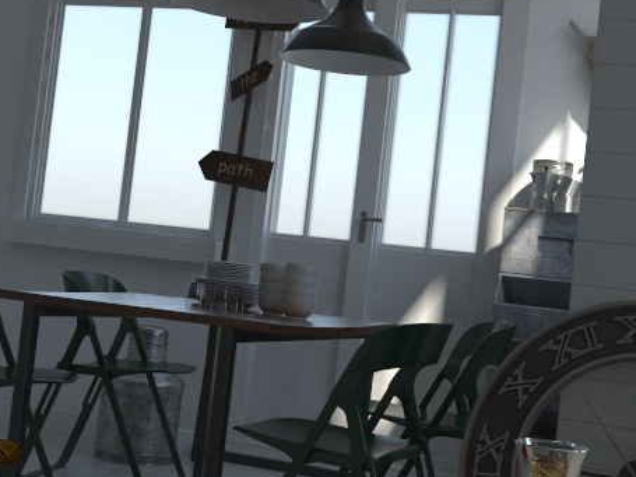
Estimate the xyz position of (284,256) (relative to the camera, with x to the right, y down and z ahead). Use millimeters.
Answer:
(-191, 103, 7056)

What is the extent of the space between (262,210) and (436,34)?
1397 millimetres

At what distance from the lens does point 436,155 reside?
6.79 m

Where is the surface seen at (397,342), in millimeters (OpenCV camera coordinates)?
(241, 313, 3760)

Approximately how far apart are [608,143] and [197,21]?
12.5 ft

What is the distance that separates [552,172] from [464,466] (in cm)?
256

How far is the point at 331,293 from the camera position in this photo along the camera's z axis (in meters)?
6.94

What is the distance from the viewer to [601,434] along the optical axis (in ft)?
13.3

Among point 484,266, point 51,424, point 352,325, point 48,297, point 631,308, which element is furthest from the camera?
point 51,424

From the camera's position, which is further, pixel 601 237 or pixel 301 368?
pixel 301 368

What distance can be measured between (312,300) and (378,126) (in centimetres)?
225

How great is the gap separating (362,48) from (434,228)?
4.64 feet

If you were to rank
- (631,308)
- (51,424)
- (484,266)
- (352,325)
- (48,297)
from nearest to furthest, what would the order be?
(631,308)
(48,297)
(352,325)
(484,266)
(51,424)

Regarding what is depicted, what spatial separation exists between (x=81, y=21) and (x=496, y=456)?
463 cm

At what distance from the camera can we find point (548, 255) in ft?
19.2

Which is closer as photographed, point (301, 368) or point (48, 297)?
point (48, 297)

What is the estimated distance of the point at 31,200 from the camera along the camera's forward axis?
764 cm

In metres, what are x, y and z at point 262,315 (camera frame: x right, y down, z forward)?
(-0.22, 0.30, 4.83)

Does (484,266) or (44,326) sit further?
(44,326)

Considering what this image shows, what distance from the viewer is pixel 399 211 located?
686cm

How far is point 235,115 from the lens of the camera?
7160 mm

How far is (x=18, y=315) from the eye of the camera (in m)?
7.59

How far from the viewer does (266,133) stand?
7.10 metres
